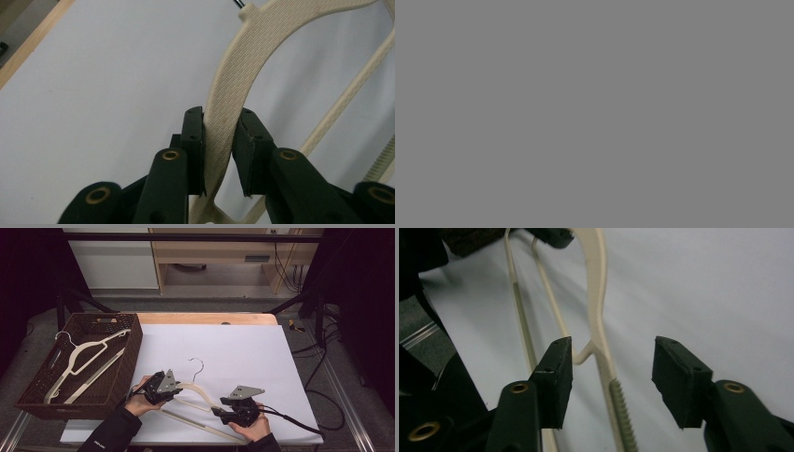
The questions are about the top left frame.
(1) Given the curved shoulder at [228, 101] and the surface at [99, 174], return the one closer to the camera.
Solution: the curved shoulder at [228, 101]
(2) Given the surface at [43, 24] and the surface at [200, 200], return the one closer to the camera.
Solution: the surface at [200, 200]
(3) Given the surface at [331, 40] and the surface at [375, 158], return the one closer to the camera.
Solution: the surface at [375, 158]
(4) Is the separation between the surface at [135, 96] and the camera under 9 cm? Yes or no?
Solution: no
(5) Distance from the curved shoulder at [228, 101] to the surface at [99, 174]?
Solution: 15.7 cm
(6) How far from the camera would you say the surface at [71, 182] is?
Solution: 19.1 cm
